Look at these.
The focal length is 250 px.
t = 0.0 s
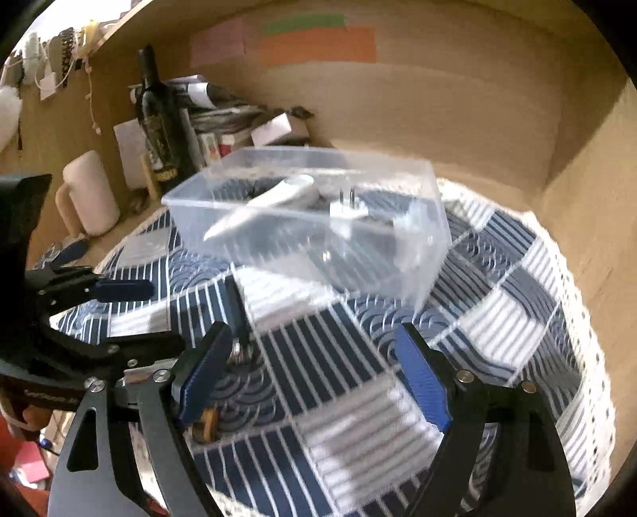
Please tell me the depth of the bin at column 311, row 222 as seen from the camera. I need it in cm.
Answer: Maybe 17.0 cm.
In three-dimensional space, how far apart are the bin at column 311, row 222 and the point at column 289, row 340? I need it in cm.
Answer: About 8.8 cm.
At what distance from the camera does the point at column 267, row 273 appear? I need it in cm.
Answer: 22.8 cm, roughly.
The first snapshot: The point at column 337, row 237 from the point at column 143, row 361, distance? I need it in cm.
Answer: My estimate is 14.9 cm.
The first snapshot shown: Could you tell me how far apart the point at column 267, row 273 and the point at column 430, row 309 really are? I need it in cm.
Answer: Best guess: 15.0 cm.
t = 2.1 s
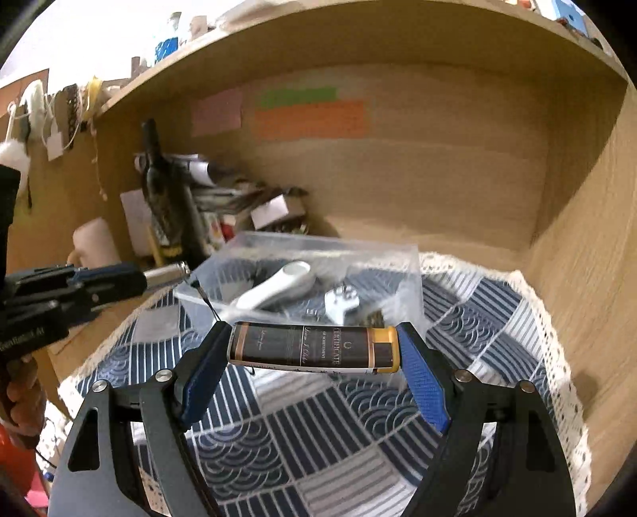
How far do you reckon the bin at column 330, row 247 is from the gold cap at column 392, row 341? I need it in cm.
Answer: roughly 26.1 cm
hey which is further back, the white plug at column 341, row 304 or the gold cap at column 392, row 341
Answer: the white plug
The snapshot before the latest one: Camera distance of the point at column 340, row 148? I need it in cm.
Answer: That's 39.5 cm.
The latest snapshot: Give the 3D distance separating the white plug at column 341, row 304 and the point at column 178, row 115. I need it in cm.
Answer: My estimate is 55.6 cm.
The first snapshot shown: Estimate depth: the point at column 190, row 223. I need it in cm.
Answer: I'd estimate 21.7 cm.
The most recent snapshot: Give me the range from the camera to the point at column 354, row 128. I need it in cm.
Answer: 34.6 cm or so.
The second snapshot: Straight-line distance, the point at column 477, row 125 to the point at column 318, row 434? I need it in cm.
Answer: Around 43.9 cm.
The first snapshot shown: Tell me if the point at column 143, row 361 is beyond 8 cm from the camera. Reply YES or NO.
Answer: YES.
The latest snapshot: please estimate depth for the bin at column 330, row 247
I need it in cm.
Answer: The bin at column 330, row 247 sits about 35.7 cm away.
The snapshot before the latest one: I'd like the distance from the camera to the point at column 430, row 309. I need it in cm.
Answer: 19.0 cm from the camera.
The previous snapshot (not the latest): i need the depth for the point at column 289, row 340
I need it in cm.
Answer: 17.8 cm.
